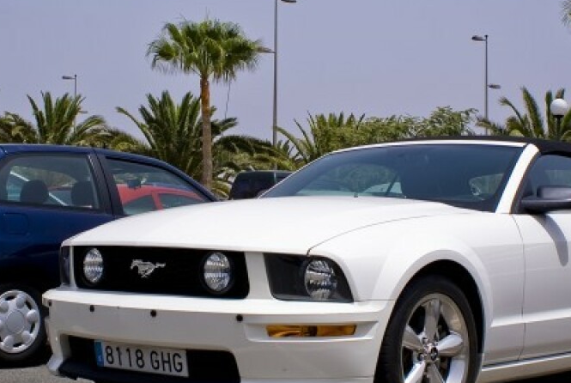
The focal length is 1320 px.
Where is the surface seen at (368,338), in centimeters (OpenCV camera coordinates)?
(37, 66, 600)

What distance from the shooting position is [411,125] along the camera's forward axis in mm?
44622

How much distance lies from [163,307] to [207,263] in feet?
0.94

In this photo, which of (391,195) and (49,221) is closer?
(391,195)

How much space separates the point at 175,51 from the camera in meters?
44.0

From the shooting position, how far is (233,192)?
8.51m

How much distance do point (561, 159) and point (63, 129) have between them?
42.6 m

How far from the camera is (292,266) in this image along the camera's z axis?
606 cm

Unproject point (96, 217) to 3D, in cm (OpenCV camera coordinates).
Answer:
(-138, 19, 966)

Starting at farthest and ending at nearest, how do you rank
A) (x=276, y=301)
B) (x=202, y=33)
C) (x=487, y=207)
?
(x=202, y=33) → (x=487, y=207) → (x=276, y=301)

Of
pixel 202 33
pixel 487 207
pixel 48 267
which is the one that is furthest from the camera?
pixel 202 33

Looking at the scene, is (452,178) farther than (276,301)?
Yes

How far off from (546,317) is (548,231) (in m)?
0.47

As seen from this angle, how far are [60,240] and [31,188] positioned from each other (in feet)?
1.44

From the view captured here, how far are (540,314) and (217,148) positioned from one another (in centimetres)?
3931

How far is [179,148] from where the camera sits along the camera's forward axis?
4508 cm

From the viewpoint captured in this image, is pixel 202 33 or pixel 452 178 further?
pixel 202 33

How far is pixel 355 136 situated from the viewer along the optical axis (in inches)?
1701

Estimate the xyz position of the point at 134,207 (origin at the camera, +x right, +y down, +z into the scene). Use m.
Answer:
(-1.16, 0.12, 10.13)

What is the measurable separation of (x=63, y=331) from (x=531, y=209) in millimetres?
2559

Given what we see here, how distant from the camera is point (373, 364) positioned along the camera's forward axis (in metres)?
6.04

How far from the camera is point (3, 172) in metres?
9.25

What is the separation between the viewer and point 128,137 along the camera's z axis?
1831 inches
